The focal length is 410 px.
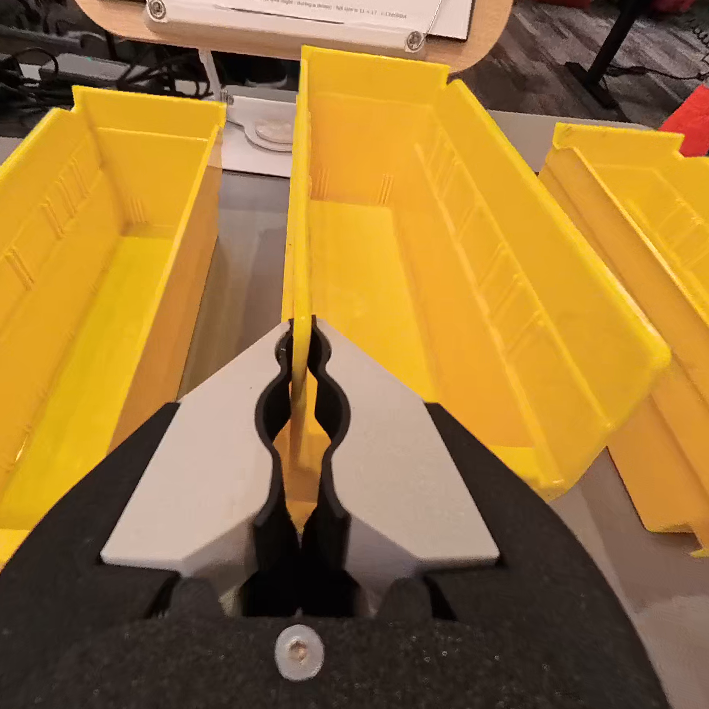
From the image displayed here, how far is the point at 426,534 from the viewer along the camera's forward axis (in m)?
0.069

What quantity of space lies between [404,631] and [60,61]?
66.7 cm

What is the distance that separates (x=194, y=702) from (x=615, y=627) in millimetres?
56

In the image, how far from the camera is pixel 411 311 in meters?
0.299

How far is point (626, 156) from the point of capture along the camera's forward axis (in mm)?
367

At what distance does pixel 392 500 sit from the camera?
0.074 meters

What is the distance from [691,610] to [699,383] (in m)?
0.120

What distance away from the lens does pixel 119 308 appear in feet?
0.933

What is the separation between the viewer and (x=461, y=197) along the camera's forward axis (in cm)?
25.7

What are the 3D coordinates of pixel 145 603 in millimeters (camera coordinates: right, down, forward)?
(-30, 35, 54)

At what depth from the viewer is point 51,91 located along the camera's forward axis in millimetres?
407

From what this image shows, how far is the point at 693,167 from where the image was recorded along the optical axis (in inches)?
13.65

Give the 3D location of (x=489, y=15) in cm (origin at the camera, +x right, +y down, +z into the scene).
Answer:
(10.1, -26.3, 34.5)

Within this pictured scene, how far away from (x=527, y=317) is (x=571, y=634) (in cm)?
14.5

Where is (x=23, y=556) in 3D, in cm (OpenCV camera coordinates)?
(-5.2, 3.2, 5.7)

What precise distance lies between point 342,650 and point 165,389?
0.591 feet

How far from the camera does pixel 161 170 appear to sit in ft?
1.019
